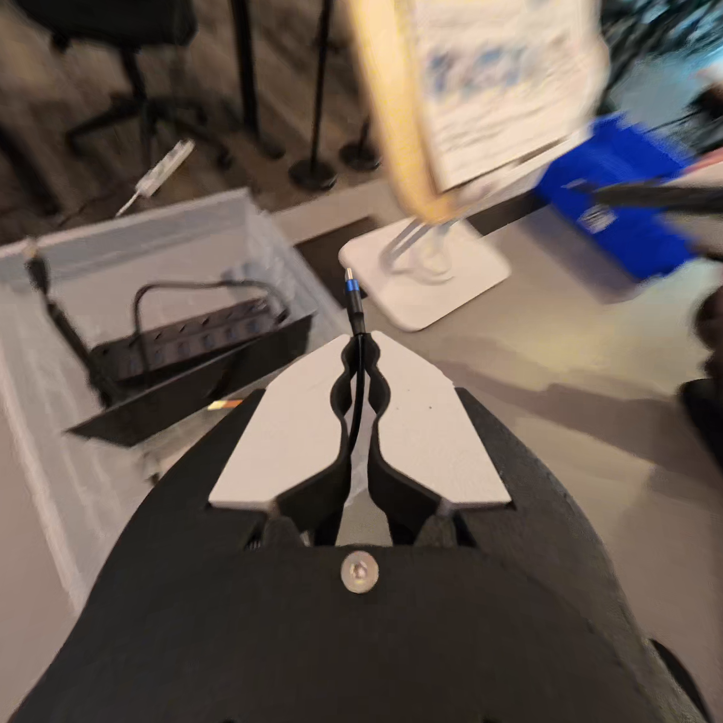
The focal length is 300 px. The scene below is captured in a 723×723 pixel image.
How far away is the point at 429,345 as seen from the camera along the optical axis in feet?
1.267

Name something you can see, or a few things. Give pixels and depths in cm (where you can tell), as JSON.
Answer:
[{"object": "clear plastic bin", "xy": [250, 219]}, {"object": "blue box", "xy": [614, 212]}, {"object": "long black multi-port hub", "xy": [188, 336], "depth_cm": 29.1}, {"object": "thin black USB cable", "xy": [358, 391]}]

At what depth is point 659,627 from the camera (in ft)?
0.948

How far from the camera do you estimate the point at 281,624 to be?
0.043 metres

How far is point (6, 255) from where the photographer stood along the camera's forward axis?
0.221 metres

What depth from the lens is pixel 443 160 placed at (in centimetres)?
22.6

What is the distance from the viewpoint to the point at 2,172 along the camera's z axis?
1255mm

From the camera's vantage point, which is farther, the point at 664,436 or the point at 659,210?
the point at 664,436

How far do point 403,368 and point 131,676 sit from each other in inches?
3.38

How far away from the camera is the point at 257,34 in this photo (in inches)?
88.66

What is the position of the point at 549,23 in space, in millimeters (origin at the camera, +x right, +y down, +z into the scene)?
(173, -310, 279)

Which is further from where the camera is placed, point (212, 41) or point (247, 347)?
point (212, 41)

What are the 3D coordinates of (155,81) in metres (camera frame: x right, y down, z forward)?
(-1.187, -1.612, 1.746)

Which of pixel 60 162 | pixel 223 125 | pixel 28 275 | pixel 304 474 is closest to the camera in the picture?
pixel 304 474

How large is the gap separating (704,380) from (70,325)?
2.461 ft

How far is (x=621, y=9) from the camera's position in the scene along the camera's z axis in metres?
2.800

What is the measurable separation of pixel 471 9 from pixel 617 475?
18.30 inches

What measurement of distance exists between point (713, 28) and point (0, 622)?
7948 millimetres
